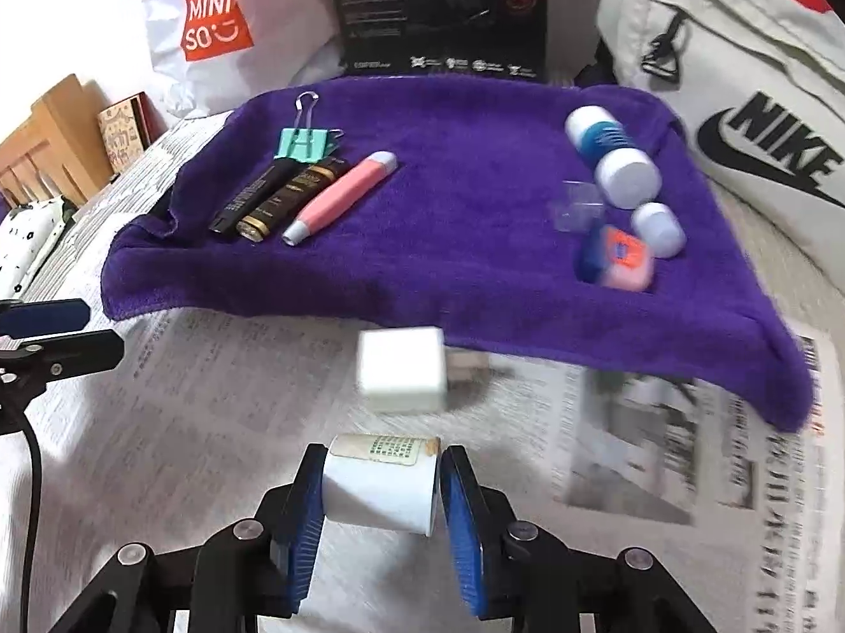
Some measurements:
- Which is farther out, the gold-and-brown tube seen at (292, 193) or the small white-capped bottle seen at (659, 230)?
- The gold-and-brown tube
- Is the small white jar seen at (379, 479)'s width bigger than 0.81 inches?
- Yes
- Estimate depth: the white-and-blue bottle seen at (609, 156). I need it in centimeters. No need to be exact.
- 17 centimeters
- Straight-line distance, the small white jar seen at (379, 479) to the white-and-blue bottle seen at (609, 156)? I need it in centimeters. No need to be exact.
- 20 centimeters
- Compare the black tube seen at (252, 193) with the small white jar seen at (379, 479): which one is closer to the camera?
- The small white jar
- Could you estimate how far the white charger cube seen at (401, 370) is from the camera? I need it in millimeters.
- 133 millimeters
